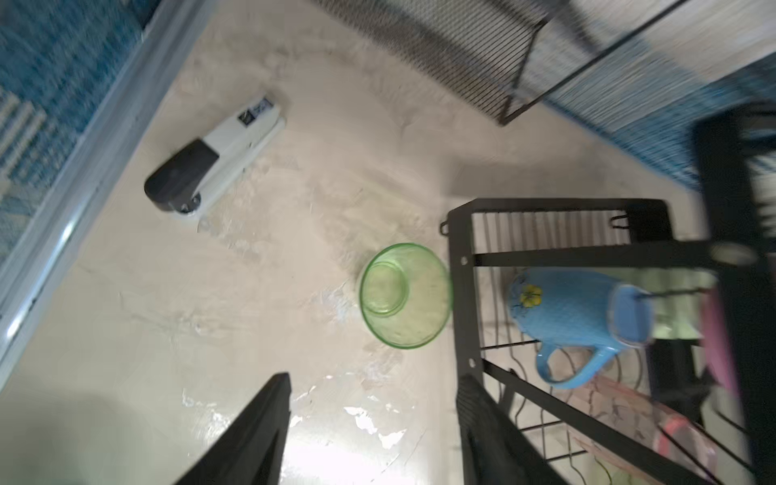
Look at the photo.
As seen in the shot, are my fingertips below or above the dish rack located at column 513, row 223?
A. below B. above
A
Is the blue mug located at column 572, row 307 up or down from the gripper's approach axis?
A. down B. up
A
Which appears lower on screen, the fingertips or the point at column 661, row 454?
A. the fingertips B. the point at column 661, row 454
B
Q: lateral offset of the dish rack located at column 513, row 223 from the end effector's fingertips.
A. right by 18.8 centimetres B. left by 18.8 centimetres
A
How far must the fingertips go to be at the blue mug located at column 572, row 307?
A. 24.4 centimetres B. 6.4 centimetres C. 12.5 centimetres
A
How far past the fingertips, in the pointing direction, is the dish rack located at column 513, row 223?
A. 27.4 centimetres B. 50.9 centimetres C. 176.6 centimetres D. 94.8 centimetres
A
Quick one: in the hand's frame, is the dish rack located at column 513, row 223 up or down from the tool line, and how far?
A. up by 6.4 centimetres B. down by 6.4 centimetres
B
